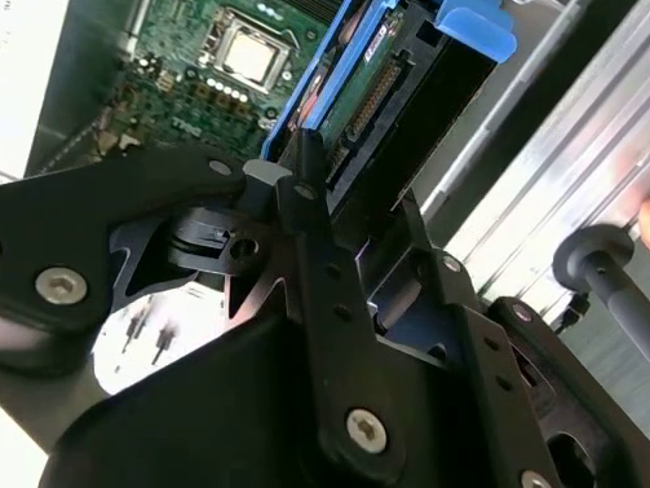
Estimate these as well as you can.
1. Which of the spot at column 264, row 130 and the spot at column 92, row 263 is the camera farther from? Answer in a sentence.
The spot at column 264, row 130 is deeper.
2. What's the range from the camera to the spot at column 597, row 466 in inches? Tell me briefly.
Close to 3.7 in.
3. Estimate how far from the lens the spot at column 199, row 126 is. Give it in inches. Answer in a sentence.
I'd estimate 17.5 in.
